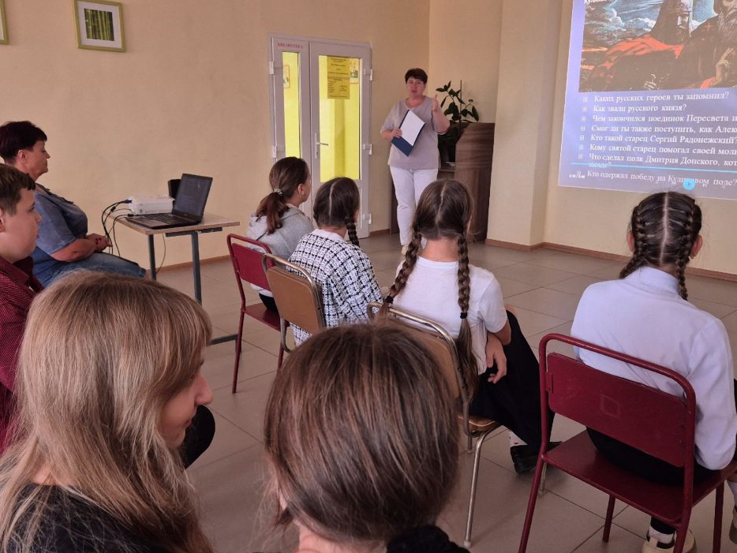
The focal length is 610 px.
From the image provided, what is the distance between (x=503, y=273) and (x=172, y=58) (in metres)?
3.12

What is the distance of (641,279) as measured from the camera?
1507 millimetres

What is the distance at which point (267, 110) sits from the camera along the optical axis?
5375 mm

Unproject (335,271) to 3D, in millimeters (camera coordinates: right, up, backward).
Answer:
(-116, 17, -2152)

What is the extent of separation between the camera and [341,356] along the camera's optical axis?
613 mm

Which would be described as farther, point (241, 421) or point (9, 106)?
point (9, 106)

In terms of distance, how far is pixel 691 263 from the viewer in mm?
5062

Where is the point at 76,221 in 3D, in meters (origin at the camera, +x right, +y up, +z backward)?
(-1.37, 0.26, -2.84)

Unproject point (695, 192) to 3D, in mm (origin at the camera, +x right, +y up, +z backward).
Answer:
(2598, 670, -4832)

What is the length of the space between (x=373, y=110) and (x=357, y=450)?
5.92m

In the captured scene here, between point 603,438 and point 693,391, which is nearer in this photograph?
point 693,391

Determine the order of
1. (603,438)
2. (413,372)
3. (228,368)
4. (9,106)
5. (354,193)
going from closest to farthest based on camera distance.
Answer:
(413,372) → (603,438) → (354,193) → (228,368) → (9,106)

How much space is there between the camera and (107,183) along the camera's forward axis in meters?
4.57

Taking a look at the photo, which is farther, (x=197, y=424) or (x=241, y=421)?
(x=241, y=421)

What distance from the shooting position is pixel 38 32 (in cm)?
409

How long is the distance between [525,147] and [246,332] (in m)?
3.28

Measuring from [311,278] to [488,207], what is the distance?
437 cm

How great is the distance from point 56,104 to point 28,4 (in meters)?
0.64

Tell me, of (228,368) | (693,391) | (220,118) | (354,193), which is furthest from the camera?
(220,118)

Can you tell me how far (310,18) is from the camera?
18.0 feet

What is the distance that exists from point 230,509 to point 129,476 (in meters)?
1.26

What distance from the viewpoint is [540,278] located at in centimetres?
479

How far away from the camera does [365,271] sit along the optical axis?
2166 millimetres
